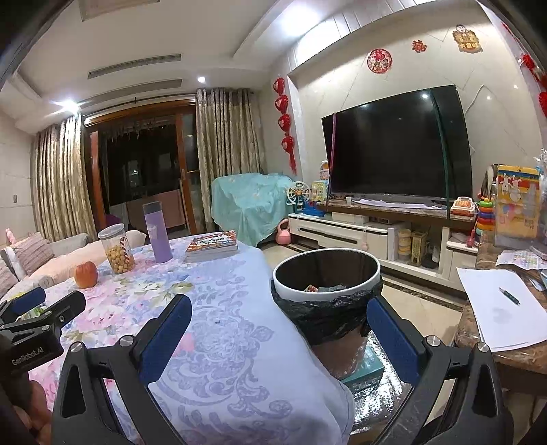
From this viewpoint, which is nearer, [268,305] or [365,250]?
[268,305]

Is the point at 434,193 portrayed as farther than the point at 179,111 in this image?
No

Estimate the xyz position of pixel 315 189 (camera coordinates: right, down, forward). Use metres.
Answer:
(0.371, -0.441, 1.996)

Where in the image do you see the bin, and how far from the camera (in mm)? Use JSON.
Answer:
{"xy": [327, 274], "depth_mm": 473}

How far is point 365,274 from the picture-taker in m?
0.421

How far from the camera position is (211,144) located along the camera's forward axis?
8.587ft

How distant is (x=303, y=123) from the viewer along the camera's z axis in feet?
7.094

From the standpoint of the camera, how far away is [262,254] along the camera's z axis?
588 millimetres

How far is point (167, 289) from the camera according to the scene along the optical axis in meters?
0.416

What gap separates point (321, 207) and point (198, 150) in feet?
6.169

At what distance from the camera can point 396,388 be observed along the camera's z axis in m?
0.356

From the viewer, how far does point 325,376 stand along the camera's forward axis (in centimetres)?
19.9

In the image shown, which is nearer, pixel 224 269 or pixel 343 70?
pixel 224 269

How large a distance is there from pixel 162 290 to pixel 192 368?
25.9 cm

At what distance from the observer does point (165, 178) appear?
3305mm

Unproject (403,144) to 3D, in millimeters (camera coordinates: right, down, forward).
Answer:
(812, -581, 1094)

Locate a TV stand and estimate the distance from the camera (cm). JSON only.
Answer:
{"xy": [376, 233], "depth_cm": 128.0}

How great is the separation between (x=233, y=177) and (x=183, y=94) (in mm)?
1547

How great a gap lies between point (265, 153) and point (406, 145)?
89.13 inches
